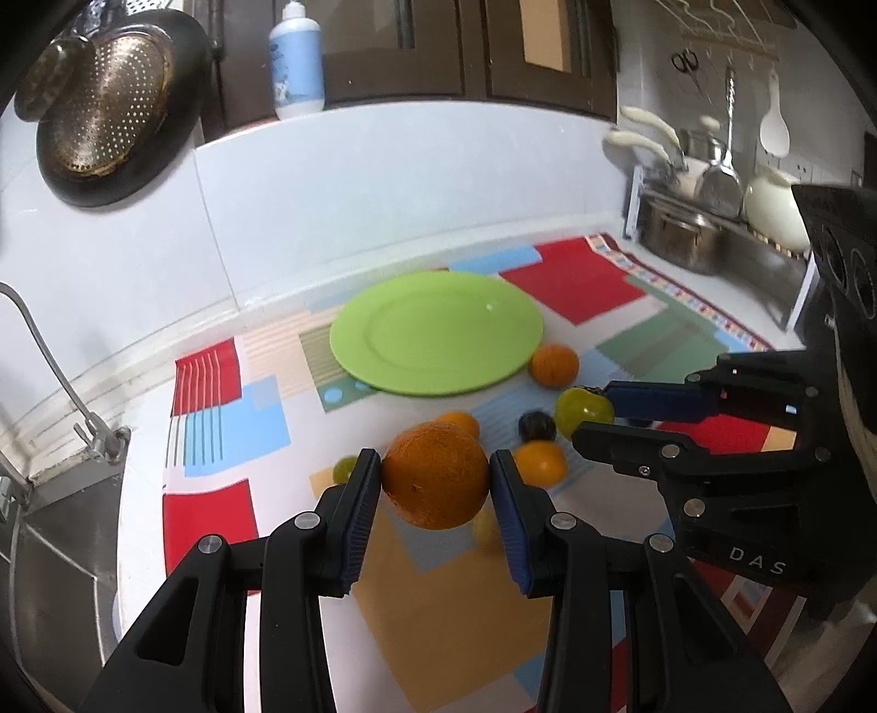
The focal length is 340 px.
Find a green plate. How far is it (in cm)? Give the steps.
Position in the image: (439, 333)
Edge pixels: (330, 333), (542, 333)
Apparent size = 542 - 330 = 212 px
Real size ≈ 21.4 cm
Distance from the camera = focal length * real size / apparent size = 340 * 21.4 / 212 = 34.3 cm
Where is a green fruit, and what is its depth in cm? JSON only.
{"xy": [580, 405], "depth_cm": 14.2}
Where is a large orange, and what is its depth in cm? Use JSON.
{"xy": [433, 469], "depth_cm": 10.6}
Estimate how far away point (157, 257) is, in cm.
26.5
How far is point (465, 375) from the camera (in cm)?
28.6
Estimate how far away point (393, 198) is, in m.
0.374
